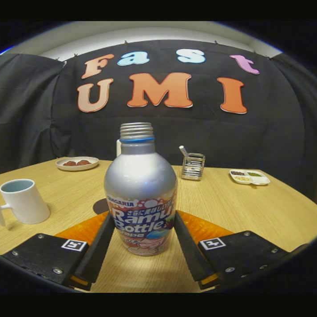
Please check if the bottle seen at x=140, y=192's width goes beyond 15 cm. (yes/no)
No.
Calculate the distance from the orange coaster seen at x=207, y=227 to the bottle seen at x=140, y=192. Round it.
About 7 cm.
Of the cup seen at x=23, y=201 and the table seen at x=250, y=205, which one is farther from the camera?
The table.
